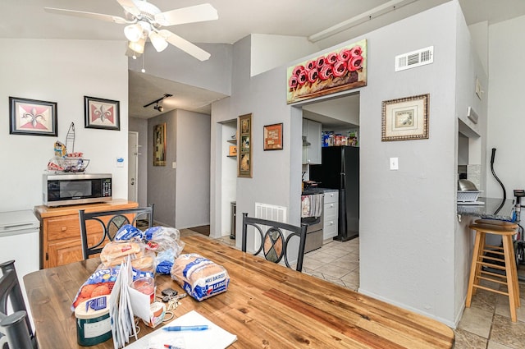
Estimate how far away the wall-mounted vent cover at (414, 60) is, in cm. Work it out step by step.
Edges: (394, 63), (433, 54)
Actual size: about 34.1 cm
Size in the image = sqrt((433 - 394)^2 + (63 - 54)^2) = 40 px
Focal length: about 250 px
Depth = focal length * actual size / size in the image = 250 * 34.1 / 40 = 213.1 cm
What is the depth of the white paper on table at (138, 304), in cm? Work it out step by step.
Edges: (128, 287), (148, 322)
Actual size: about 12.3 cm
Size in the image = sqrt((148 - 128)^2 + (322 - 287)^2) = 40 px
Depth = focal length * actual size / size in the image = 250 * 12.3 / 40 = 76.9 cm
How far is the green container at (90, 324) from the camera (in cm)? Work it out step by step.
Edges: (93, 298), (93, 345)
Actual size: about 13.4 cm
Size in the image = 345 - 298 = 47 px
Depth = focal length * actual size / size in the image = 250 * 13.4 / 47 = 71.3 cm
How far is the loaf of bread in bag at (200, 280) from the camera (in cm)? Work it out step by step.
Edges: (173, 264), (226, 291)
Actual size: about 24.1 cm
Size in the image = sqrt((226 - 173)^2 + (291 - 264)^2) = 59 px
Depth = focal length * actual size / size in the image = 250 * 24.1 / 59 = 102.1 cm
